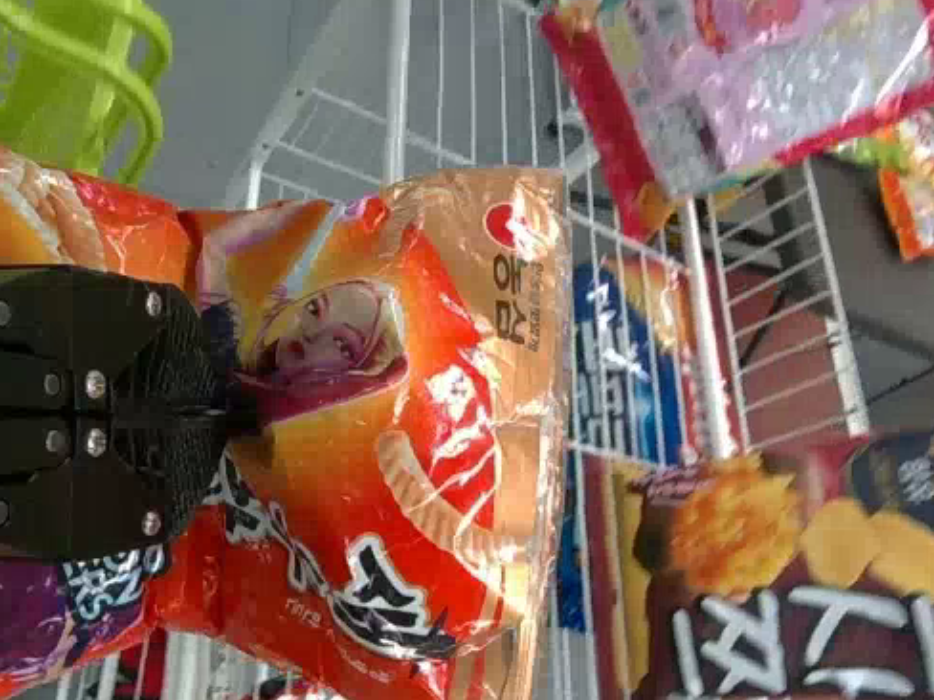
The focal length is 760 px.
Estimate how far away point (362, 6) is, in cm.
54.6
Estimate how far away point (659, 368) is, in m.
0.51
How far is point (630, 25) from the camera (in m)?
0.49
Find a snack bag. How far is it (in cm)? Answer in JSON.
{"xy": [894, 567], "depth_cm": 33.4}
